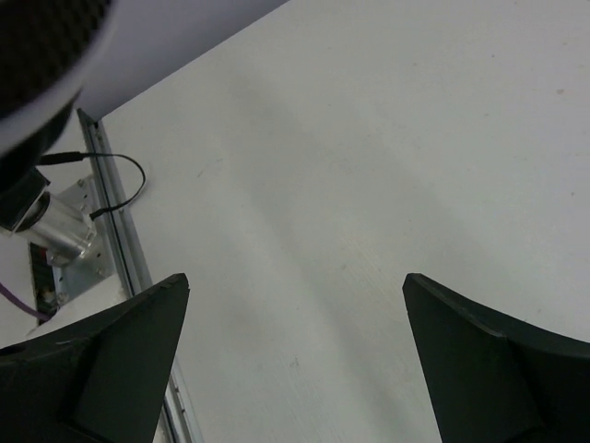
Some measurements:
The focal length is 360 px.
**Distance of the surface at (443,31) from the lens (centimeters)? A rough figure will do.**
52 centimeters

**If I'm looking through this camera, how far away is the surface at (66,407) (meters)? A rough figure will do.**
0.07 meters

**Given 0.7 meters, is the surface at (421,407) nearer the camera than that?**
Yes

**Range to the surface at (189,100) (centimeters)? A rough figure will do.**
60 centimeters

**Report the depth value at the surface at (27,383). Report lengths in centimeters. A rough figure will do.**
6 centimeters

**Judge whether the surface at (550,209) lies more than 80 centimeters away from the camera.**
No

